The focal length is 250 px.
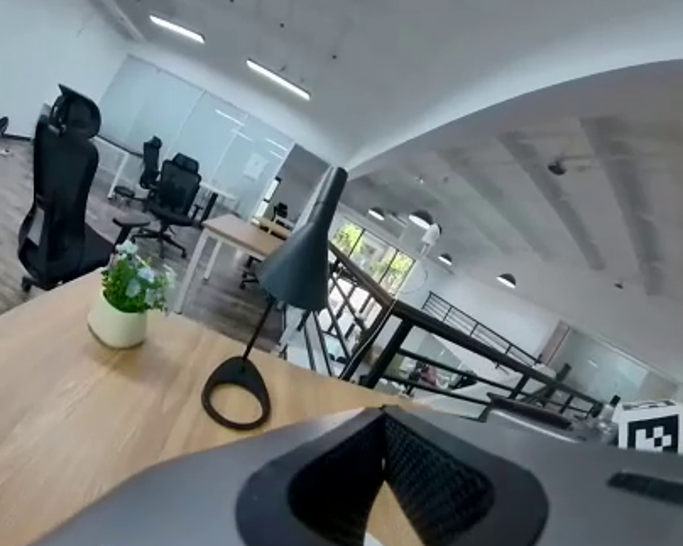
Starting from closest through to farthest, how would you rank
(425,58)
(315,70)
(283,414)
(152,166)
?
1. (283,414)
2. (425,58)
3. (152,166)
4. (315,70)

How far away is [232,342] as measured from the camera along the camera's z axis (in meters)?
0.683

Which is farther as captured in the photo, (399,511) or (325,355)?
(325,355)

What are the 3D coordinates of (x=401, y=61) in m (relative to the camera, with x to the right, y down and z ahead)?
(0.722, -2.860, 2.796)

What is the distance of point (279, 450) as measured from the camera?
7.2 centimetres

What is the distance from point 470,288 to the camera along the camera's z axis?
21.057 feet

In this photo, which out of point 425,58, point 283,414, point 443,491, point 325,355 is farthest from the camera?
point 425,58

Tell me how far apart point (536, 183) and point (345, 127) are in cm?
378.2

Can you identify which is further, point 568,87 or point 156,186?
point 156,186

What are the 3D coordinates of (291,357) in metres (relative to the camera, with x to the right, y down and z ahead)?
(-0.414, 0.685, 2.019)

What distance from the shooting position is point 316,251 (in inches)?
17.74

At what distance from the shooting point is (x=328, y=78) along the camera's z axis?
4.210 m

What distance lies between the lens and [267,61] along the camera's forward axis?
4.050 m

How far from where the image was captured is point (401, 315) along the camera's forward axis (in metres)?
1.248

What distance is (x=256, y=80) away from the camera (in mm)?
4389

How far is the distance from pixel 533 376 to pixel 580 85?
208.5 centimetres

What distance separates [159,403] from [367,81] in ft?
15.711

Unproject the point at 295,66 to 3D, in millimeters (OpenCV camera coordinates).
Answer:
(-987, -3922, 4128)

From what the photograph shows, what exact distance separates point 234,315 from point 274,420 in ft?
6.833

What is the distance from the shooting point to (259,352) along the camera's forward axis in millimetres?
707

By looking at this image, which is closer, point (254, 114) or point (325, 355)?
point (325, 355)

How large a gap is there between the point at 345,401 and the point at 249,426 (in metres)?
0.321

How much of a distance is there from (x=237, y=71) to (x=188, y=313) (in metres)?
4.949
